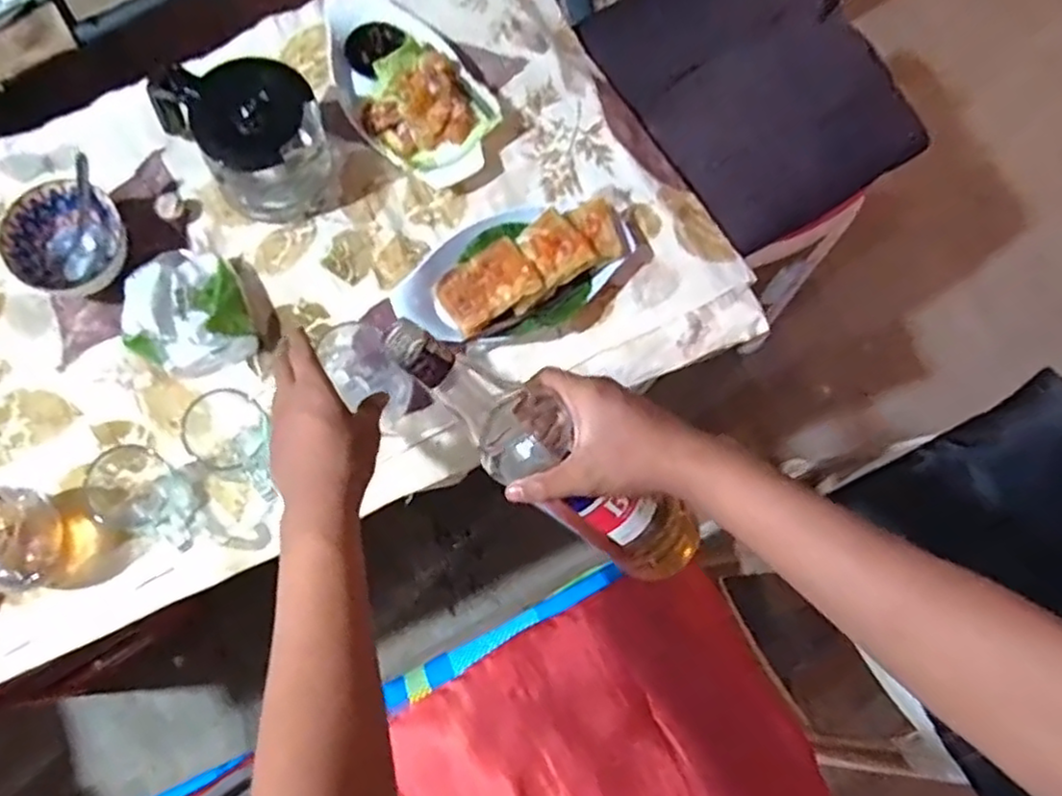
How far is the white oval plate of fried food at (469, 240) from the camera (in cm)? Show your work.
Edges: (393, 314), (633, 221)
Actual size ≈ 25.3 cm
Apparent size = sqrt((633 - 393)^2 + (314 - 221)^2) = 257 px
Focal length ≈ 680 px
Distance from the camera = focal length * actual size / apparent size = 680 * 25.3 / 257 = 66.9 cm
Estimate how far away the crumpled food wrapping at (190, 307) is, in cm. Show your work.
Edges: (121, 323), (255, 323)
Actual size ≈ 12.7 cm
Apparent size = 255 - 121 = 134 px
Distance from the camera = focal length * actual size / apparent size = 680 * 12.7 / 134 = 64.4 cm
